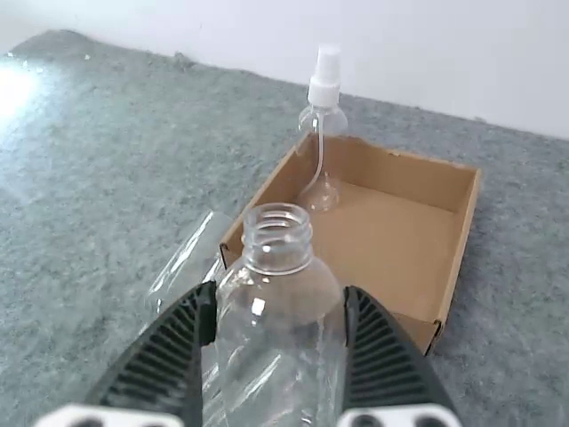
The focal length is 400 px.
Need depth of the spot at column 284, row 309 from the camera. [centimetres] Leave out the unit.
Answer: 12.4
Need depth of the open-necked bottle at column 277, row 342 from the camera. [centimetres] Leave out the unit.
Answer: 12.6
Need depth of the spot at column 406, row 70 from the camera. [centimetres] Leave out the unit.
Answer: 48.2
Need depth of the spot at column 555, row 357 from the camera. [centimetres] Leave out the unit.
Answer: 28.7
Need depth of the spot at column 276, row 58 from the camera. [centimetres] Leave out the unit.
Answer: 54.6
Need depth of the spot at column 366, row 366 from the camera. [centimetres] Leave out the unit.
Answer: 9.3
